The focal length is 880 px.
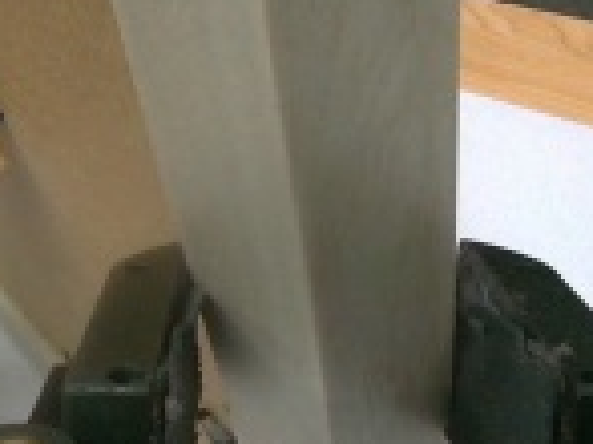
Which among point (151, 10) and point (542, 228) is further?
point (542, 228)

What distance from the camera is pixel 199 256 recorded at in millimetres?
89

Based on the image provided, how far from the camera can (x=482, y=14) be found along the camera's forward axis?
42.9cm

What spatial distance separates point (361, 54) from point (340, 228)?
15 mm

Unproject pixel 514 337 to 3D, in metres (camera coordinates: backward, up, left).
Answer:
(-0.086, -0.011, -0.021)

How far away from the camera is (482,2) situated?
1.434 ft

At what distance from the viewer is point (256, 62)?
0.213 feet

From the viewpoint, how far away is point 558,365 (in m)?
0.078

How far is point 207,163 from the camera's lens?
7.8 centimetres

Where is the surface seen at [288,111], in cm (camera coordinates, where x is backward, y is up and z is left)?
(-6.6, 0.8, 0.1)

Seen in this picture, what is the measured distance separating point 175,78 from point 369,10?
0.059ft

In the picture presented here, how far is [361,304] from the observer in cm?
8.2

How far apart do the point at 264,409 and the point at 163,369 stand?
2.5cm

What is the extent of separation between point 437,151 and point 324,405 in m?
0.027

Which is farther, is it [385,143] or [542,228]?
[542,228]

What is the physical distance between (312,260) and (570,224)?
0.759 ft

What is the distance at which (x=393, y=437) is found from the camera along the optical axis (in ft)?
0.314

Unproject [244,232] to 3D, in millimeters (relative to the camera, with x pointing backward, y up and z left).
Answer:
(-80, -1, 5)

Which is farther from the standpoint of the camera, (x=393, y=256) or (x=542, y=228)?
(x=542, y=228)

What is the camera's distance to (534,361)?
0.081 m
